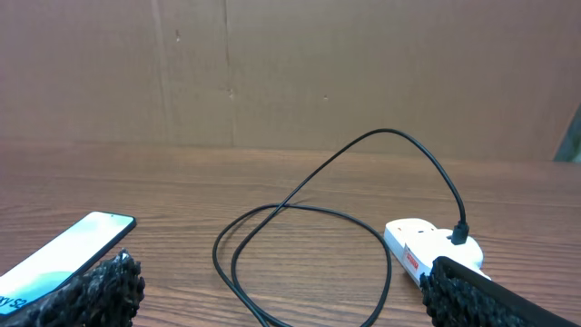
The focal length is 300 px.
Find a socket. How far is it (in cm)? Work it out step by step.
Pixel: (422, 245)
Opposite edges: (393, 254), (478, 244)
Size in the image = √((478 - 393)² + (254 - 244)²) = 86 px
True size ≈ 8.9 cm
Depth = focal length × true size / size in the image = 300 × 8.9 / 86 = 31.0 cm
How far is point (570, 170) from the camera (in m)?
0.560
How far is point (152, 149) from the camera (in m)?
0.642
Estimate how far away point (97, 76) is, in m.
0.620
